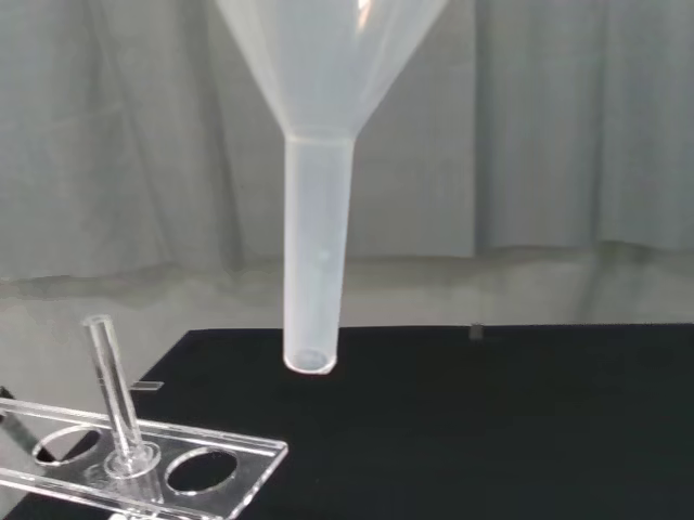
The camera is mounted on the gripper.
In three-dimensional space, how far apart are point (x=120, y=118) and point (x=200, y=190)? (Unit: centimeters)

20.0 cm.

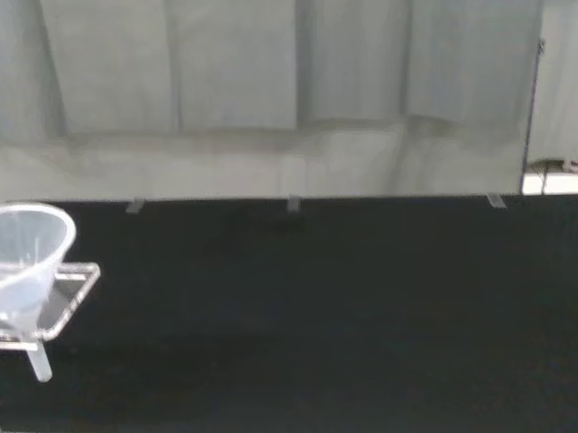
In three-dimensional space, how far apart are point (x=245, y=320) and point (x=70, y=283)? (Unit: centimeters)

28.6 cm.

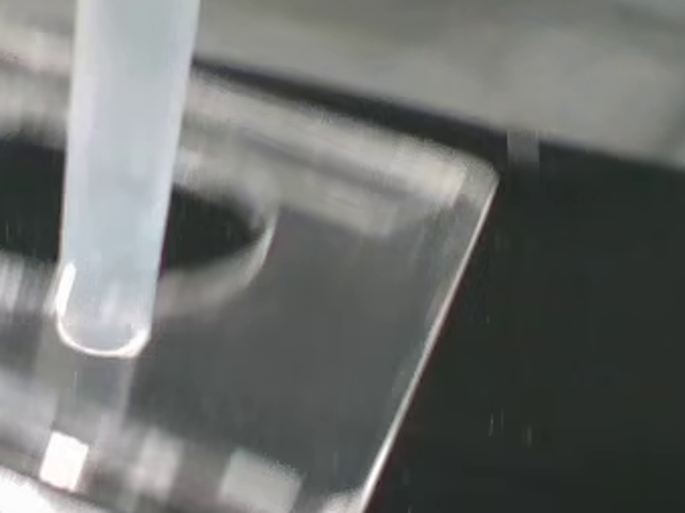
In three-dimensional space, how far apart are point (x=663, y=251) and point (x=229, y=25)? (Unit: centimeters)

58.0 cm.

